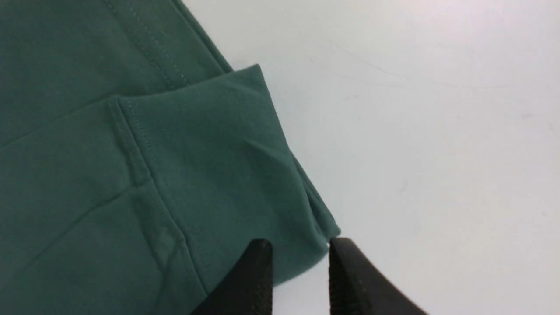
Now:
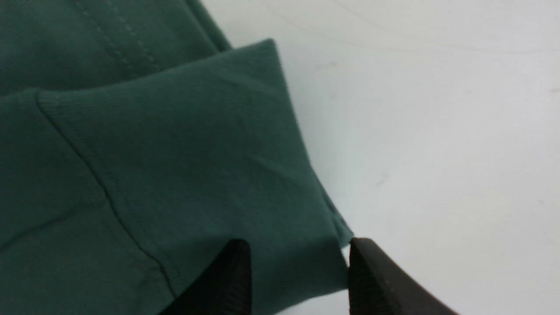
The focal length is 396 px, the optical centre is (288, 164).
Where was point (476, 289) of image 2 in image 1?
[495, 295]
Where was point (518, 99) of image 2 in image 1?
[499, 123]
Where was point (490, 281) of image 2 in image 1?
[507, 288]
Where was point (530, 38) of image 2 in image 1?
[499, 79]
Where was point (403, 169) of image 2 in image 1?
[416, 176]
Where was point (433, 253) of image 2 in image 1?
[451, 254]
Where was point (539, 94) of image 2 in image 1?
[515, 120]
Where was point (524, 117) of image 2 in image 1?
[507, 138]
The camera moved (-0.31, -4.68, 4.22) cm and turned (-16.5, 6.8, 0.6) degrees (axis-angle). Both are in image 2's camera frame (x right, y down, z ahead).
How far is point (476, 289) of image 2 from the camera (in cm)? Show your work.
Match in image 1: (495, 295)
Lens distortion: small
Without the rotation = (495, 295) rotated by (16.5, -6.8, -0.6) degrees = (431, 171)
Disparity in y = 171 − 289 = -118 px
Pixels from centre = 171 − 164 = 7 px
Depth = (focal length × move down − pixels from centre × move ahead) ÷ disparity = (396 × (-4.68) − 7 × 4.22) ÷ (-118) = (-1853.28 − 29.54) ÷ (-118) = -1882.82 ÷ (-118) = 16.0 cm
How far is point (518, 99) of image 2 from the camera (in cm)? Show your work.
Match in image 1: (499, 123)
Lens distortion: small
Without the rotation = (499, 123) rotated by (16.5, -6.8, -0.6) degrees = (454, 4)
Disparity in y = 4 − 99 = -95 px
Pixels from centre = 4 − 164 = -160 px
Depth = (focal length × move down − pixels from centre × move ahead) ÷ disparity = (396 × (-4.68) − (-160) × 4.22) ÷ (-95) = (-1853.28 − (-675.2)) ÷ (-95) = -1178.08 ÷ (-95) = 12.4 cm
